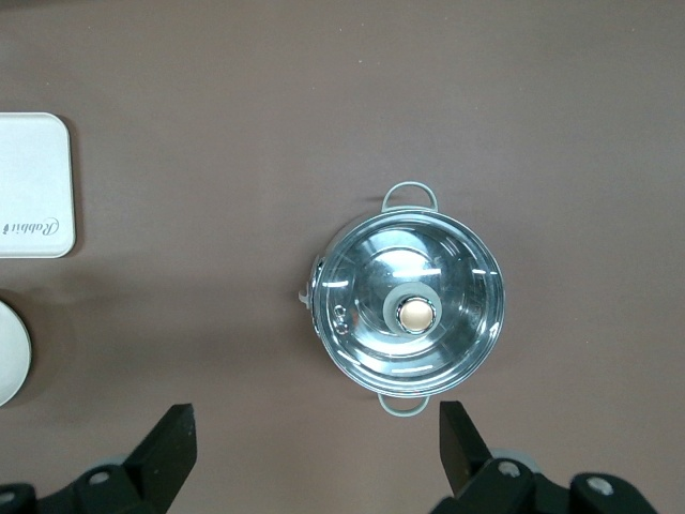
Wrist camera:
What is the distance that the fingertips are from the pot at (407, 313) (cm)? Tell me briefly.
32.8 cm away.
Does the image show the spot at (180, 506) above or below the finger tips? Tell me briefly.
The spot at (180, 506) appears below the finger tips in the image.
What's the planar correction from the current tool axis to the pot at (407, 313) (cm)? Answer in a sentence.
It's 8.6 cm to the right and 4.0 cm down in the gripper's frame.
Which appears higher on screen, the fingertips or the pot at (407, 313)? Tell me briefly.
In the frame, the pot at (407, 313) appears higher than the fingertips.
